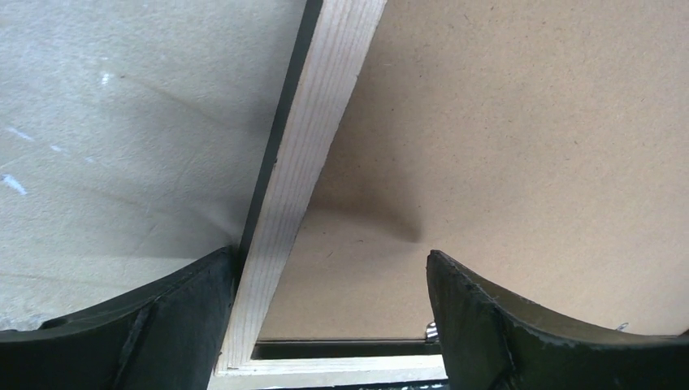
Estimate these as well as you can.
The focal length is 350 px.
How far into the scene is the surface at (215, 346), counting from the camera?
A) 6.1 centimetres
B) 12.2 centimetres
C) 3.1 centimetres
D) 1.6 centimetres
B
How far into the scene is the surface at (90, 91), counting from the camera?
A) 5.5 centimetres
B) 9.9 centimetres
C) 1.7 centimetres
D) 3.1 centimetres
B
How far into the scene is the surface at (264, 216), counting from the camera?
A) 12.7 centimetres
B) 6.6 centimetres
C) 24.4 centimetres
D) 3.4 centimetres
A
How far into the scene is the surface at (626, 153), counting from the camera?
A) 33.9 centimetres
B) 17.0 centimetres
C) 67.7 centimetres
B
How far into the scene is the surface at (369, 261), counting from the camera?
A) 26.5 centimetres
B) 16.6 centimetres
B
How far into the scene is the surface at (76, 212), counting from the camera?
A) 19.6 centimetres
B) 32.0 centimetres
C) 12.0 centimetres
C
